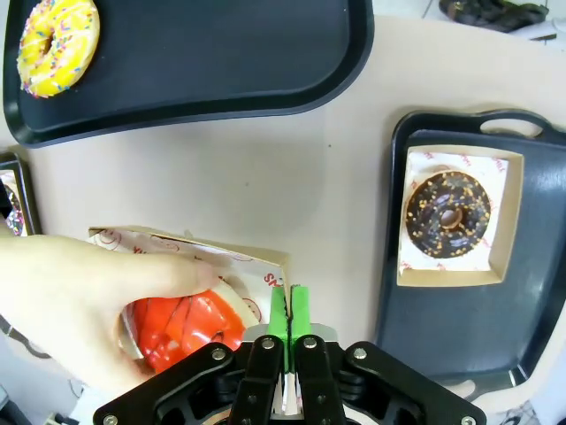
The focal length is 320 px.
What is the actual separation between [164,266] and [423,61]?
0.301m

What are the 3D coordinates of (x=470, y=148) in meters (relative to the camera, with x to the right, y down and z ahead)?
(0.175, -0.067, 0.262)

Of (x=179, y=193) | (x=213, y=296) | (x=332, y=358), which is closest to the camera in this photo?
(x=332, y=358)

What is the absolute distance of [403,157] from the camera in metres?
0.281

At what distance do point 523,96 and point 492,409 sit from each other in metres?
0.527

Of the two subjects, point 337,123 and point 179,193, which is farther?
point 179,193

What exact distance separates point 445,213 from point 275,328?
242mm

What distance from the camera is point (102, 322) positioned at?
0.444ft

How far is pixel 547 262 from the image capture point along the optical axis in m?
0.322

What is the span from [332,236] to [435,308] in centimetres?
16.4

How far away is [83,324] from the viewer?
0.428 feet

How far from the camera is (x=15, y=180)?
340 millimetres

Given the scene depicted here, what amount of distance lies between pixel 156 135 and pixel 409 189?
0.273 m

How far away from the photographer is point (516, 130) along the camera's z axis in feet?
0.914

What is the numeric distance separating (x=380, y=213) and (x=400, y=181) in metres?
0.055

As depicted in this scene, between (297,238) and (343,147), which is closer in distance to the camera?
(343,147)

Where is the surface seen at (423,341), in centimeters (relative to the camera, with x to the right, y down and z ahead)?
(18.5, 16.1, 37.7)

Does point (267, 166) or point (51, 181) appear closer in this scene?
point (267, 166)

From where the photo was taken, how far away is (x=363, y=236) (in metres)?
0.346

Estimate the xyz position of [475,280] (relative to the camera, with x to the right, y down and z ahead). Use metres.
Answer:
(0.213, 0.067, 0.309)

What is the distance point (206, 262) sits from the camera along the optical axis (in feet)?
0.501

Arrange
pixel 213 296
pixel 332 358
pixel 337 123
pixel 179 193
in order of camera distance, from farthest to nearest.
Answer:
pixel 179 193 → pixel 337 123 → pixel 213 296 → pixel 332 358

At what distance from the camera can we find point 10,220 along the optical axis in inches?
13.83
